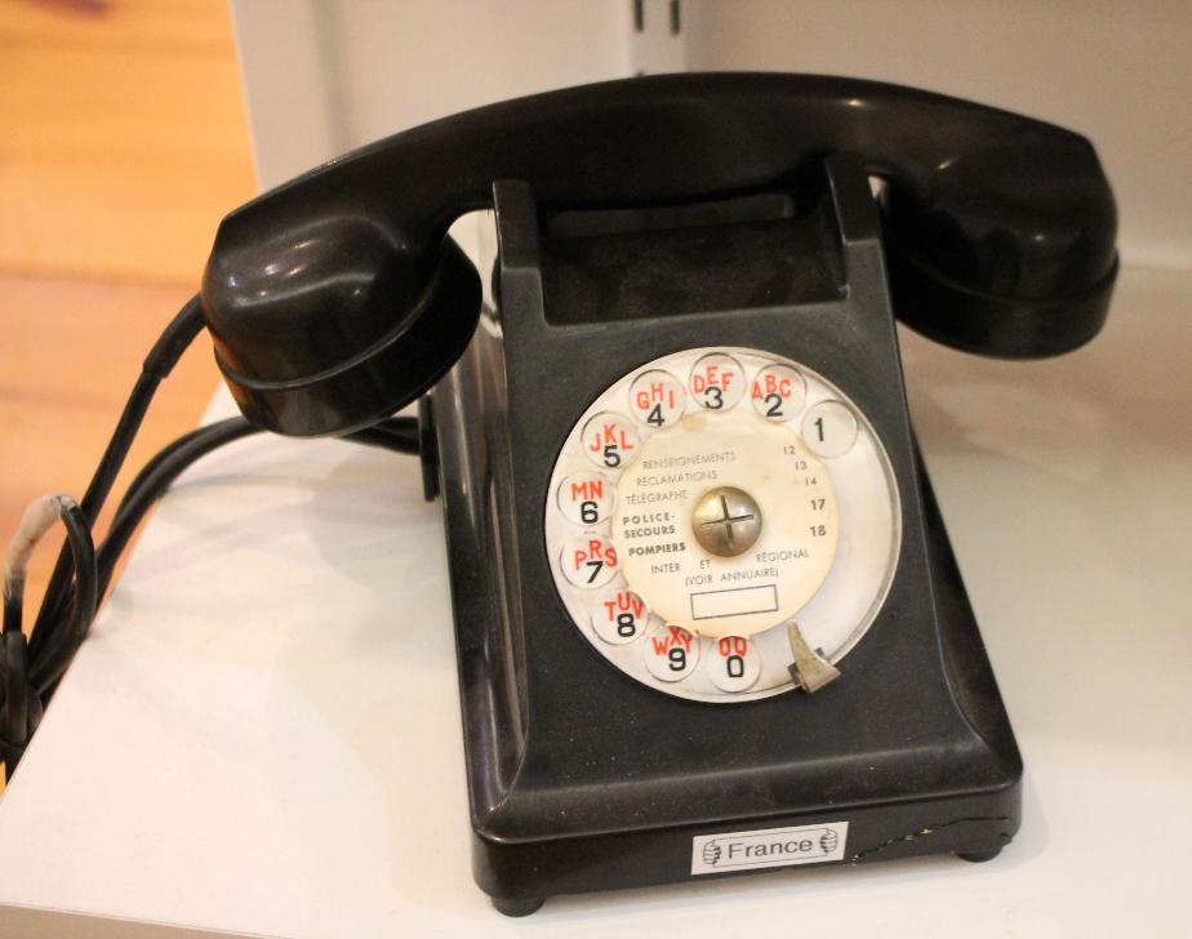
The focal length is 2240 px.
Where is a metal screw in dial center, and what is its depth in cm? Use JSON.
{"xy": [726, 521], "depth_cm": 53.9}
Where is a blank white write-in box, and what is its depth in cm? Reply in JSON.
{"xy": [734, 601], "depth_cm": 54.1}
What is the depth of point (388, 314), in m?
0.557
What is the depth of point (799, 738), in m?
0.536
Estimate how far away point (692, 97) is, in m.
0.567
